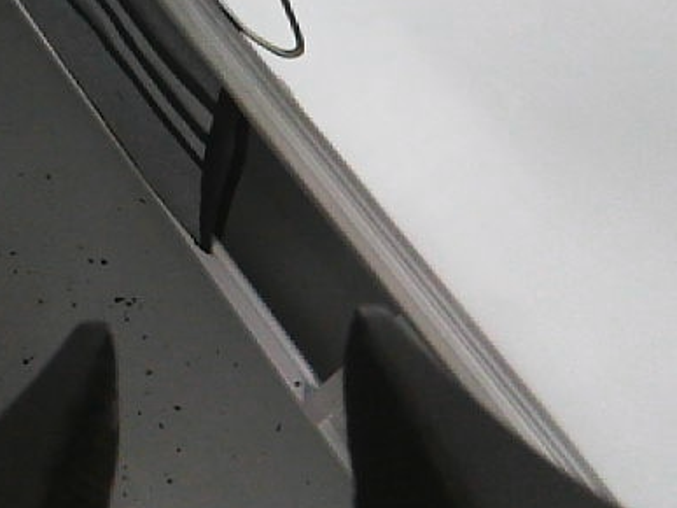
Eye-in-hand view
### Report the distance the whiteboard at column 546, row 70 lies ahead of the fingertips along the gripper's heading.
6.0 inches or so.

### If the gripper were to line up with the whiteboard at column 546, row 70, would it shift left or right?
It's right for the whiteboard at column 546, row 70.

